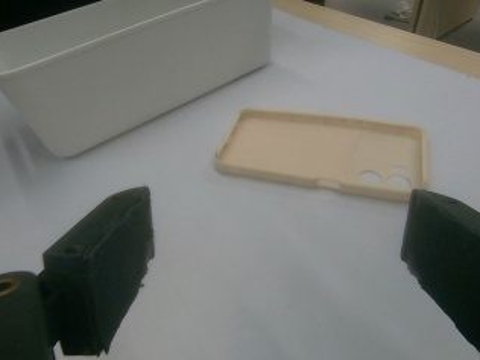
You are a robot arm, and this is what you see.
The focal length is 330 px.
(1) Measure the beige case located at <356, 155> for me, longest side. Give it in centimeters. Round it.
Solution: About 17 cm
